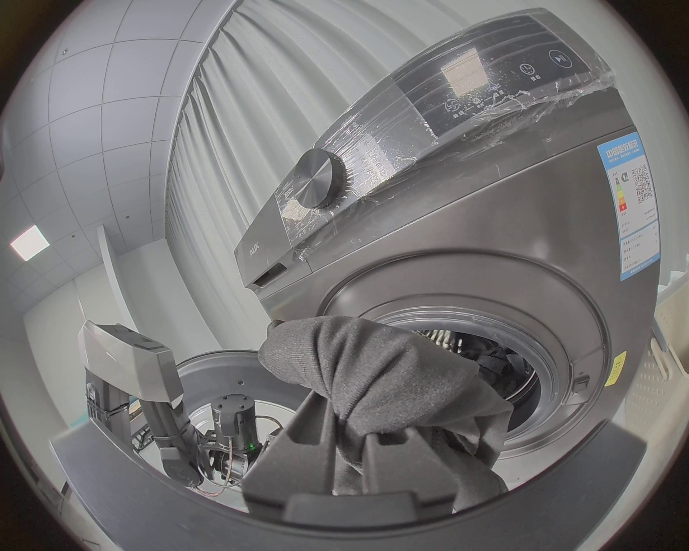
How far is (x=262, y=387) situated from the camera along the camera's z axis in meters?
0.274

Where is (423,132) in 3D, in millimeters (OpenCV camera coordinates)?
(58, -105, 111)

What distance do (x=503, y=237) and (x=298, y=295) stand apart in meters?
0.267

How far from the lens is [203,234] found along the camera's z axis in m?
1.650

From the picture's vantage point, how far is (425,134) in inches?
4.35

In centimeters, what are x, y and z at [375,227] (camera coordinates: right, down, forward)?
(2.8, -4.4, 17.0)

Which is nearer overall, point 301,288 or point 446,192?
point 446,192

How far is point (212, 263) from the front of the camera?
68.43 inches

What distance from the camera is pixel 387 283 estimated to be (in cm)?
20.2

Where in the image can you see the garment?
[374,373]

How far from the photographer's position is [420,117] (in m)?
0.108

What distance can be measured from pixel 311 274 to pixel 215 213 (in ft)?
5.307

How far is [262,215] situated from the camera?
0.267 meters

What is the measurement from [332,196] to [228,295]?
203.6 cm

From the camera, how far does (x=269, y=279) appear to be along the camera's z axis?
31.7 cm

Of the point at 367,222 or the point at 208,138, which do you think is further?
the point at 208,138

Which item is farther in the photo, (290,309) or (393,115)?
(290,309)

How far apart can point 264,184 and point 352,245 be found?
0.972 m
